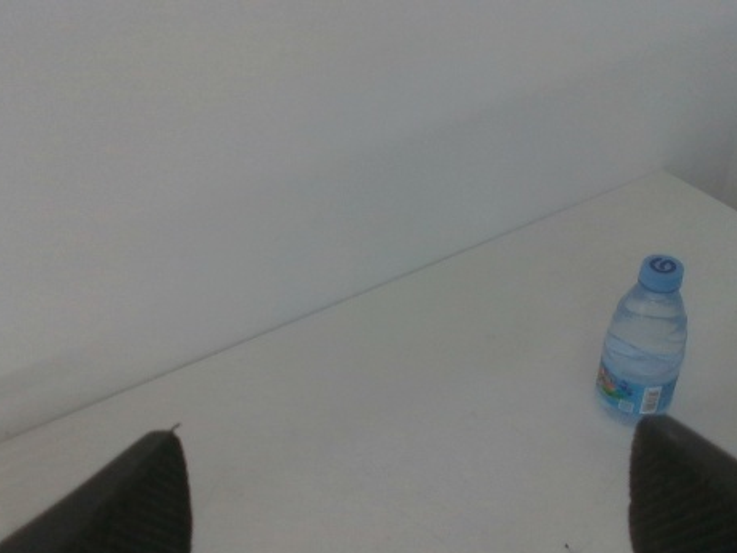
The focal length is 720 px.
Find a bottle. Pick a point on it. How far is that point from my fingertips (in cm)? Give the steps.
Where the fingertips would meet: pixel (411, 477), depth ≈ 11.9 cm
Bottle: pixel (646, 337), depth ≈ 56.4 cm
Forward = object depth - fingertip depth = 56.4 - 11.9 = 44.5 cm
Right of the fingertips ≈ 19.7 cm
Down from the fingertips ≈ 0.7 cm
Distance = √(forward² + right² + down²) = √(44.5² + 19.7² + 0.7²) = 48.7 cm
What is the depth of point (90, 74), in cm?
53.8
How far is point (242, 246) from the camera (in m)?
0.699
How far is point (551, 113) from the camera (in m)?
0.806
